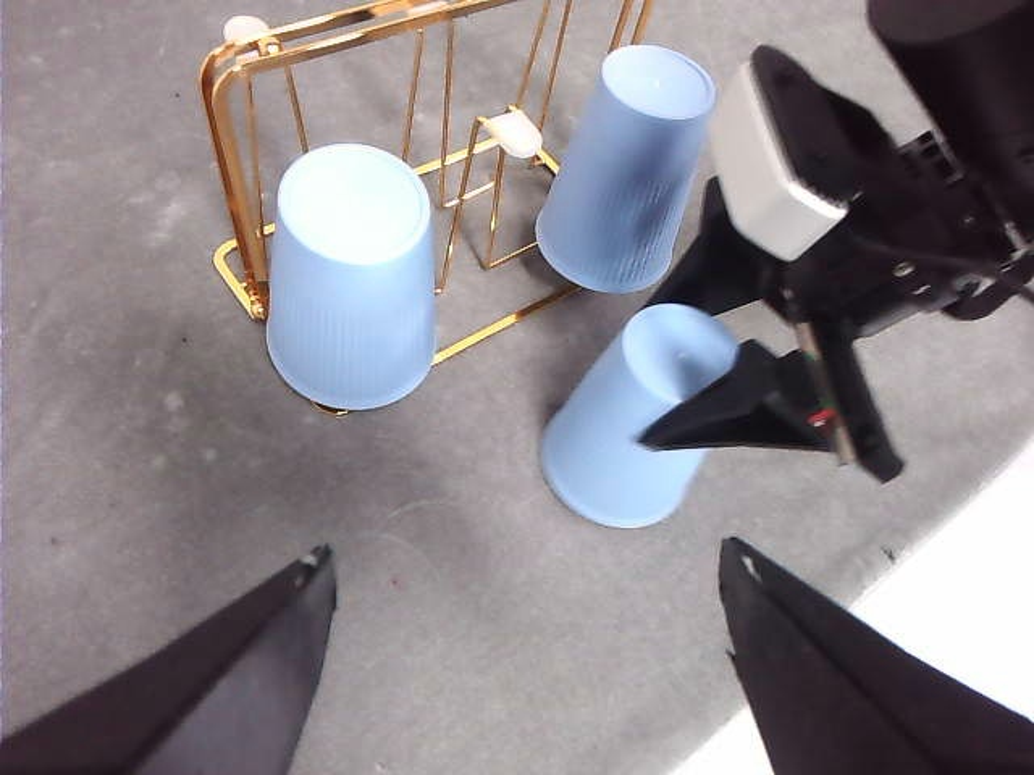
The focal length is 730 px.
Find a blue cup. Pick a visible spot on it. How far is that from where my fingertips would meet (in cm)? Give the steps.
Where the fingertips would meet: pixel (535, 564), depth ≈ 12.3 cm
Blue cup: pixel (608, 222), depth ≈ 38.3 cm
Forward = object depth − fingertip depth = 38.3 − 12.3 = 26.0 cm
Right of the fingertips ≈ 4.0 cm
Down from the fingertips ≈ -11.7 cm
Total distance = √(forward² + right² + down²) = √(26.0² + 4.0² + (-11.7)²) = 28.8 cm
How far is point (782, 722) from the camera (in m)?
0.098
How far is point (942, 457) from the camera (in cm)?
46.5
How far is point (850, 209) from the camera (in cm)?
23.5
